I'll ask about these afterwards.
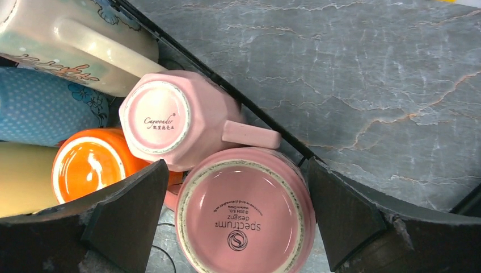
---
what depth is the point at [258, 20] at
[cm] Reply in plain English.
From the lens, the point at [258, 20] is about 28.7 centimeters away.
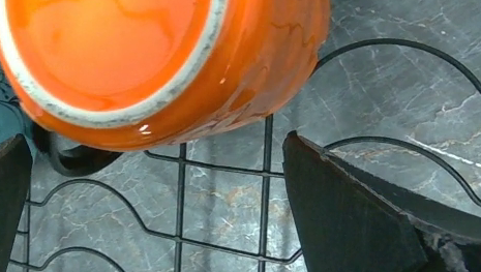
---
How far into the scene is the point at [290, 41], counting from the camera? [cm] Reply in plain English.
The point at [290, 41] appears at a camera distance of 12.5 centimeters.
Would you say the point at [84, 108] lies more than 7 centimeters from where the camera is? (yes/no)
Yes.
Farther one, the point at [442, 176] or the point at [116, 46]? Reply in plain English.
When the point at [442, 176] and the point at [116, 46] are compared by camera distance, the farther is the point at [442, 176].
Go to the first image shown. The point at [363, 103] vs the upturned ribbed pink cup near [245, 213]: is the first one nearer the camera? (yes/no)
No.
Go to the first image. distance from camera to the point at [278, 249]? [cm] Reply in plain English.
The distance from the camera to the point at [278, 249] is 13.0 centimeters.
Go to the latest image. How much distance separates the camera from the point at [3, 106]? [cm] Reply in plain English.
The z-distance from the camera to the point at [3, 106] is 19.4 centimeters.
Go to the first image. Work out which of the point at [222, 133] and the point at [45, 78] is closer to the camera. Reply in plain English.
Of the point at [222, 133] and the point at [45, 78], nearest the camera position is the point at [222, 133].
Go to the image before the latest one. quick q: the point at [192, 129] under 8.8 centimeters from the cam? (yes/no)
No.
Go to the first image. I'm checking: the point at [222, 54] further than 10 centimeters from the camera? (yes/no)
Yes.
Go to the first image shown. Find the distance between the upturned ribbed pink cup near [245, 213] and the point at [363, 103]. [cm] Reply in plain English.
The upturned ribbed pink cup near [245, 213] and the point at [363, 103] are 19.9 centimeters apart.
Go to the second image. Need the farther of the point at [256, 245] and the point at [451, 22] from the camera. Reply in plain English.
Of the point at [256, 245] and the point at [451, 22], the one sitting further away is the point at [256, 245].
